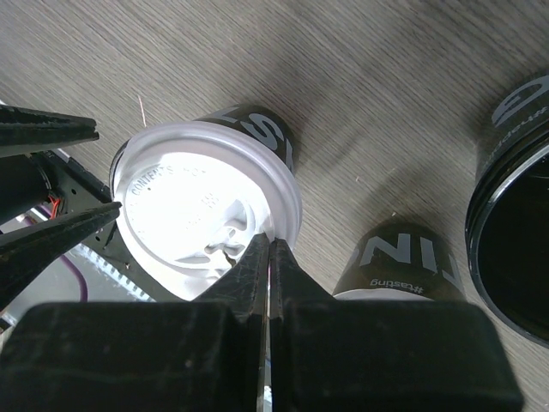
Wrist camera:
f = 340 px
Q1. How far away does the spot at column 390, row 92 sit from the point where this was shot, in m?
A1. Close to 0.187 metres.

Q2. How far away does the spot at column 119, row 79 sit from the point where this was shot, in m?
A2. Close to 0.250 metres.

Q3. How far away does the spot at column 148, row 199 sit from the point where this was shot, in m?
A3. Close to 0.147 metres.

Q4. How far away does the spot at column 523, row 311 sit from the point where this was shot, in m?
A4. Close to 0.114 metres.

Q5. How far away does the spot at column 244, row 51 sit from the point where this was shot, in m?
A5. Close to 0.205 metres.

Q6. How far away does the spot at column 78, row 106 sit from the point where this was shot, in m?
A6. Close to 0.280 metres.

